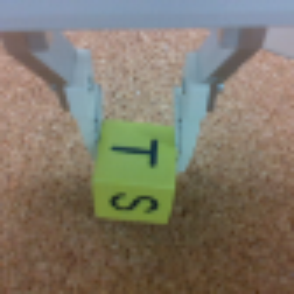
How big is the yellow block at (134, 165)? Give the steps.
True size ≈ 4.9 cm
Endpoints: (130, 220), (139, 122)
Size in pixels = sqrt((139 - 130)^2 + (220 - 122)^2) = 98 px
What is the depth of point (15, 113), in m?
0.219
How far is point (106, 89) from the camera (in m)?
0.235
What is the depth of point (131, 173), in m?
0.165
